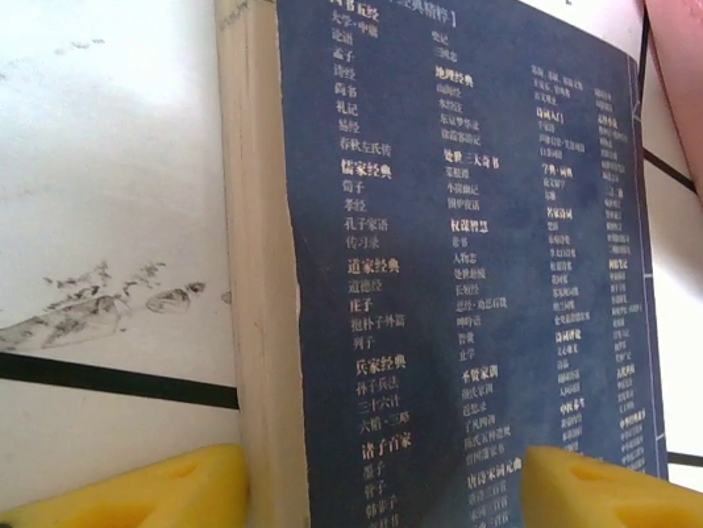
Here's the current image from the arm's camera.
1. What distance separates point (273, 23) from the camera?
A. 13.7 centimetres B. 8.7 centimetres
B.
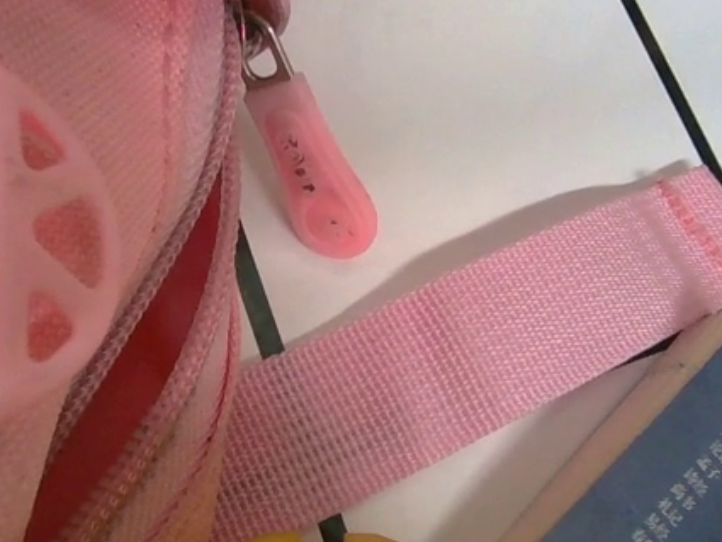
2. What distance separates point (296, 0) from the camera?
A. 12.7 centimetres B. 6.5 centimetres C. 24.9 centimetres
A.
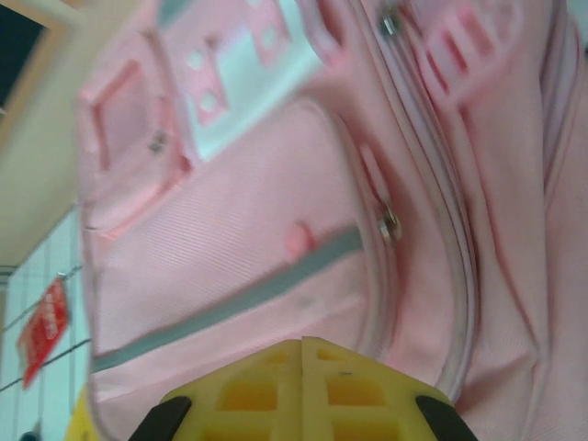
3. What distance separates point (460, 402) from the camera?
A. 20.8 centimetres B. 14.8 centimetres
B.
